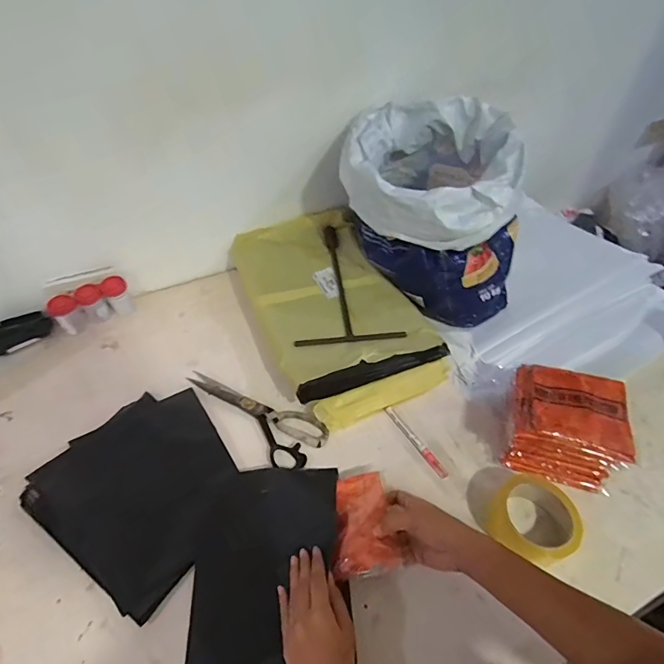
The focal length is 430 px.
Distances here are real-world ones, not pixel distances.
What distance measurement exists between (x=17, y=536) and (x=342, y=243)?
2.254 ft

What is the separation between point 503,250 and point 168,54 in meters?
0.625

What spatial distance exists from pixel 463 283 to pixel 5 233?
0.740 m

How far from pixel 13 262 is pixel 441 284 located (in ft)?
2.322

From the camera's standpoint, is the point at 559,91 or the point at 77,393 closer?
the point at 77,393

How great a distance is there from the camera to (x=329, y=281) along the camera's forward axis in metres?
0.793

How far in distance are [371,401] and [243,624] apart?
1.089 ft

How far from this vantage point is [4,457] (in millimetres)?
625

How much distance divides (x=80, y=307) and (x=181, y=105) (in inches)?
15.34

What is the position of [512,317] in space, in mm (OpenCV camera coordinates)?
(512, -41, 1209)

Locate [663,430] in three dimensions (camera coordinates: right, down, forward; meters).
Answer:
(0.509, 0.152, 0.656)

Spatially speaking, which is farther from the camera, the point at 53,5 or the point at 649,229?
the point at 649,229

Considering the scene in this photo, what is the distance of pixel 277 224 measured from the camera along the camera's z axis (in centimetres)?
86.0

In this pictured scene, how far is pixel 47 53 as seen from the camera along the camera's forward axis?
0.606 m

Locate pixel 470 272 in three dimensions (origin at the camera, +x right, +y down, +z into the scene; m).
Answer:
(0.229, -0.098, 0.706)

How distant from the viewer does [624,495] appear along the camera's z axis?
1.935 feet

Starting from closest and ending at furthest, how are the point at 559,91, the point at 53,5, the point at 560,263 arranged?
the point at 53,5 → the point at 560,263 → the point at 559,91

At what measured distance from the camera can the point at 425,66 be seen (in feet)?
4.248

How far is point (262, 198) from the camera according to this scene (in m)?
0.814

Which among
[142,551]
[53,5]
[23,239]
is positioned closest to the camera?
[142,551]

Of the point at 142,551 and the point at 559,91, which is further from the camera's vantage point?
the point at 559,91

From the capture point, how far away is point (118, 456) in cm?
62.3

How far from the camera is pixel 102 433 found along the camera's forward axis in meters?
0.650
